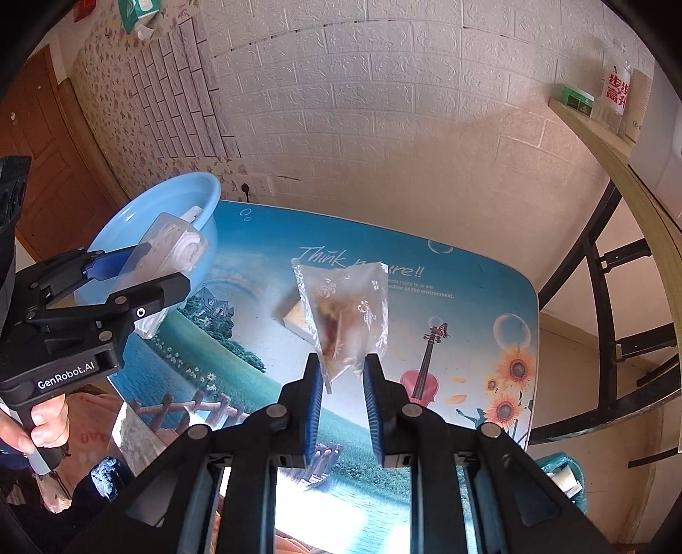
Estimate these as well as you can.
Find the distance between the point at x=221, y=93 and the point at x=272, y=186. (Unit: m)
Roughly 0.417 m.
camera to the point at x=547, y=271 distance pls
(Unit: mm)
Roughly 630 mm.
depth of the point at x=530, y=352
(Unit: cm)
Roughly 23.1 cm.
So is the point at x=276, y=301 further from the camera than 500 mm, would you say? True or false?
False.
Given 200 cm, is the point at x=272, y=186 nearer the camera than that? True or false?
True.
